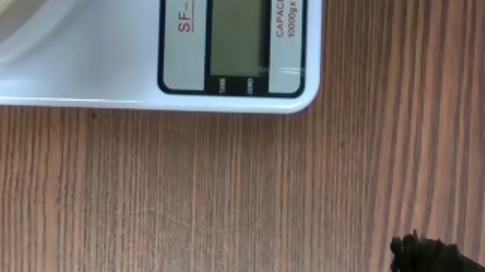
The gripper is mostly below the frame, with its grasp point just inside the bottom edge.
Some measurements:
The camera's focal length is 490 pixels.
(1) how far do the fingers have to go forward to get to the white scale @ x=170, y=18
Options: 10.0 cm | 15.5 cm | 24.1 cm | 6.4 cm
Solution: 10.0 cm
